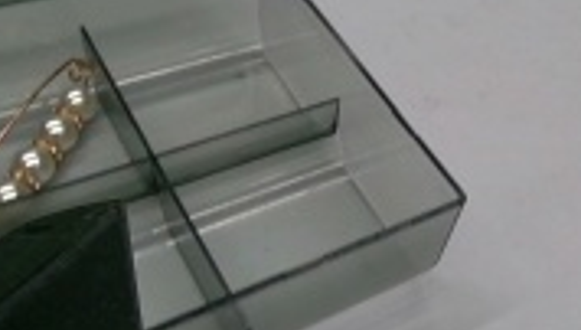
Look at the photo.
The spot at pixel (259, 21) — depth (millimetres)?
268 millimetres

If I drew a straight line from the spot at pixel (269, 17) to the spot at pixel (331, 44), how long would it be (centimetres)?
4 centimetres

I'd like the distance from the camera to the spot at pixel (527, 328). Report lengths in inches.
8 inches

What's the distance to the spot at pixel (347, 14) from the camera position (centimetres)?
30 centimetres

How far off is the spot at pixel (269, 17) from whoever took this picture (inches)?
10 inches

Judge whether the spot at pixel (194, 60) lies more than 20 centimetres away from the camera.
yep

